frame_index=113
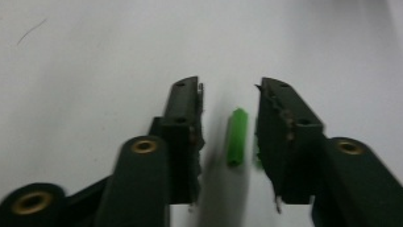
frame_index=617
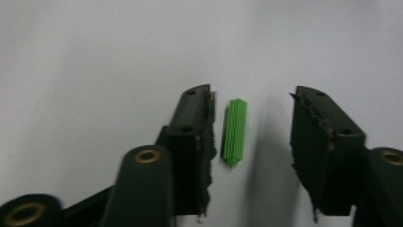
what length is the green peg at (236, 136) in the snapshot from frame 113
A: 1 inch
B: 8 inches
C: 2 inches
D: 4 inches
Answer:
A: 1 inch
